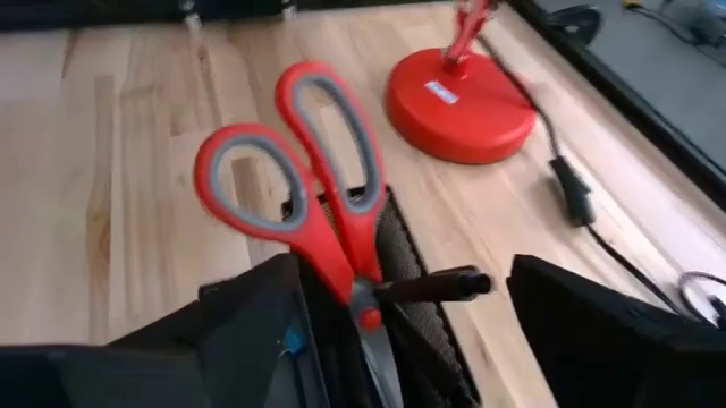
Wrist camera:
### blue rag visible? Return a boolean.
false

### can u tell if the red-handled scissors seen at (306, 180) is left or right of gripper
left

